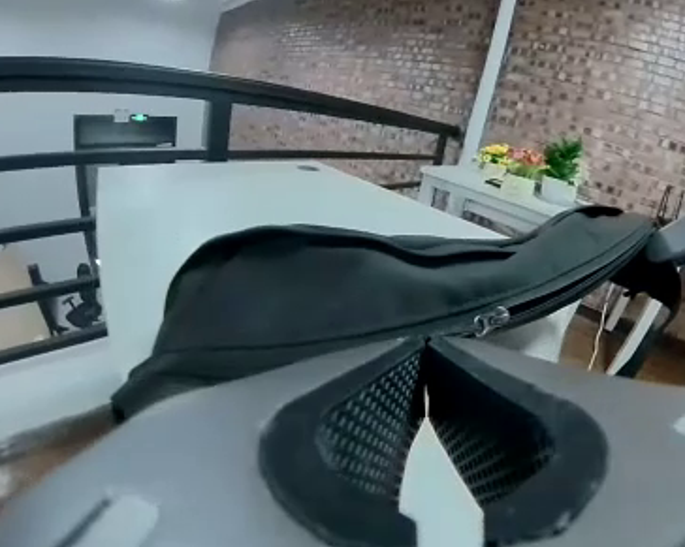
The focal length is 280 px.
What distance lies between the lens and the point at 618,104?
35.86 inches

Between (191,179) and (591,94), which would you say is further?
(591,94)

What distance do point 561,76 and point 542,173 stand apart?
927mm

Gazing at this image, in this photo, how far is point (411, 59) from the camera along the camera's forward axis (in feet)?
5.909

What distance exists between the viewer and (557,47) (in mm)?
1025

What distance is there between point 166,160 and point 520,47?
6.567ft

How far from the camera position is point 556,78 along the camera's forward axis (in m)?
1.113

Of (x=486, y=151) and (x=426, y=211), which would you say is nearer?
(x=426, y=211)

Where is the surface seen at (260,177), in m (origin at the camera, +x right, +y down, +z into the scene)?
(-0.197, -0.214, 0.652)

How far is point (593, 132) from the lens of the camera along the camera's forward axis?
107.9 centimetres

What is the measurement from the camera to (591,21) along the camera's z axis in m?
0.802

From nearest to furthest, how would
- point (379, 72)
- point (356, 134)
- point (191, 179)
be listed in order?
point (191, 179) < point (379, 72) < point (356, 134)

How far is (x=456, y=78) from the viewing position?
159.6 cm

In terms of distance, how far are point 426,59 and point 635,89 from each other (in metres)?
1.522

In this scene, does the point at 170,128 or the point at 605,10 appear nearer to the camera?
the point at 605,10

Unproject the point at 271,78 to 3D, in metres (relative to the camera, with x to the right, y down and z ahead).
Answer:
(-1.070, -2.466, 3.256)

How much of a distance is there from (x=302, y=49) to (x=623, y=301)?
12.750 feet

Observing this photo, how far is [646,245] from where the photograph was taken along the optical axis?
0.497 ft

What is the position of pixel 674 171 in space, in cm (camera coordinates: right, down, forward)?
(178.5, -45.1, 81.0)

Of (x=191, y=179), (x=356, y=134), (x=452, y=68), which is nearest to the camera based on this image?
(x=191, y=179)

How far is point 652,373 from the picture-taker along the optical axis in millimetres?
1026

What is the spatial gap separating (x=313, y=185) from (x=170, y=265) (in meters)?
0.419

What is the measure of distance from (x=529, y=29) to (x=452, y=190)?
1363 millimetres
